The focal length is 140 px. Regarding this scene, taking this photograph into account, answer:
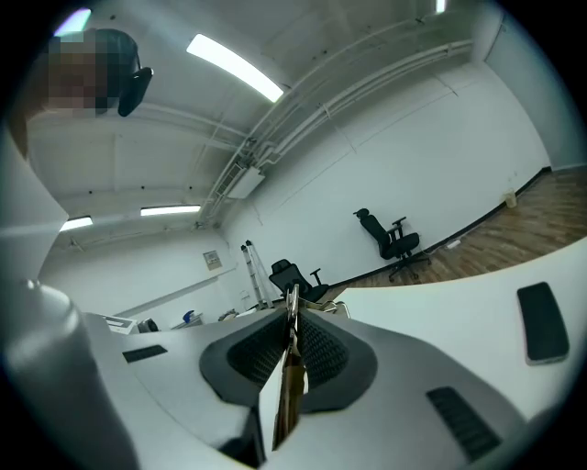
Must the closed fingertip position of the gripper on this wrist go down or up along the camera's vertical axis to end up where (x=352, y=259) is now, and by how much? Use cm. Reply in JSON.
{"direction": "down", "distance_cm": 32.2}

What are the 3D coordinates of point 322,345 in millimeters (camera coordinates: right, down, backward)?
(19, 72, -79)

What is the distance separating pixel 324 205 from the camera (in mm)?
2502

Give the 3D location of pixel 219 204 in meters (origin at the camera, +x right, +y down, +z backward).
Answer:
(-1.845, -0.850, -3.130)

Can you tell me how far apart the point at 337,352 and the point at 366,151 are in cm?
269.8

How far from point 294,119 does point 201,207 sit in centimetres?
271.0

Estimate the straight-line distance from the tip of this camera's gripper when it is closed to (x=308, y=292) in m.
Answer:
2.007

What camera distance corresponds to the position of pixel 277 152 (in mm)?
2231

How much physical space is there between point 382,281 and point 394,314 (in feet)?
6.394

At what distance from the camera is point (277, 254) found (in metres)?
3.227

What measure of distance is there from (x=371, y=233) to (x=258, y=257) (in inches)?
108.01

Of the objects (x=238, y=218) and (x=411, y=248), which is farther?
(x=238, y=218)

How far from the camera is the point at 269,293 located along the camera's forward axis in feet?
11.488

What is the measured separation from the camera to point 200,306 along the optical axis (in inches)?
109.86

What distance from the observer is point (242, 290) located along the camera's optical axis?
12.640ft

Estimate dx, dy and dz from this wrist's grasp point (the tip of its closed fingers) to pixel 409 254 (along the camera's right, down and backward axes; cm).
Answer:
(163.5, 17.3, -152.7)

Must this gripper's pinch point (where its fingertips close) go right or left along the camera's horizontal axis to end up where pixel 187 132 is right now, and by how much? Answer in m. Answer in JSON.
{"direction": "left", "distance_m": 1.560}

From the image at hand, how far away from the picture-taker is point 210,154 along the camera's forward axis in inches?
84.54

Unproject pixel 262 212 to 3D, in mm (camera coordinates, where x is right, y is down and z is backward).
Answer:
(-763, -629, -3253)

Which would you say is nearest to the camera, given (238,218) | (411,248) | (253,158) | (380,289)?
(380,289)

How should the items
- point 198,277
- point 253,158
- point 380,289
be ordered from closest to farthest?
point 380,289 → point 253,158 → point 198,277

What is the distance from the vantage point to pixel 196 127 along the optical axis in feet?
5.202

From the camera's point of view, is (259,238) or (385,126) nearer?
(385,126)

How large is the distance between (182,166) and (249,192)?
1.486 meters

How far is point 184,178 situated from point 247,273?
112.49 inches

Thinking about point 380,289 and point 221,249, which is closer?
point 380,289

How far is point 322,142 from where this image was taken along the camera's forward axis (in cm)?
229.0
